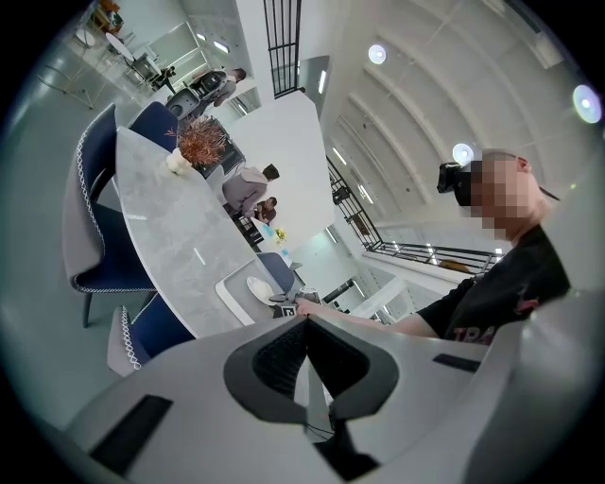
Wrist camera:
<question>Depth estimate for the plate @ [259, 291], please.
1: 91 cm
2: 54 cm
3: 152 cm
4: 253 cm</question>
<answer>2</answer>
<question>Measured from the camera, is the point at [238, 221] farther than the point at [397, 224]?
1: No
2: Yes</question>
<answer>1</answer>
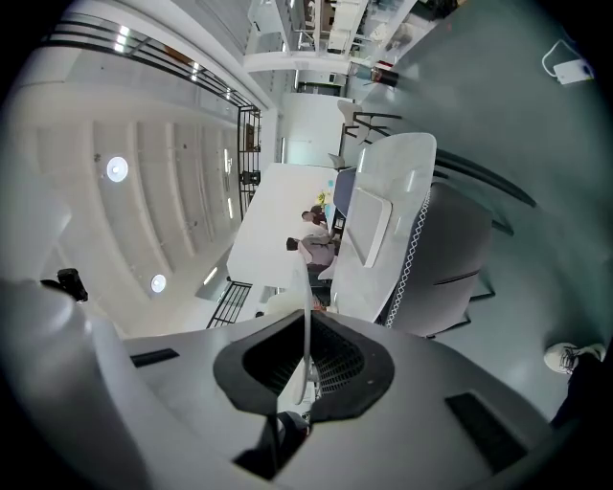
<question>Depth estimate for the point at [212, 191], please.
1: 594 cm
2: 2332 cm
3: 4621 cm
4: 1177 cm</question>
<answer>1</answer>
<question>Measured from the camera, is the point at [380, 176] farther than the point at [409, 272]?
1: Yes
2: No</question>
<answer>1</answer>
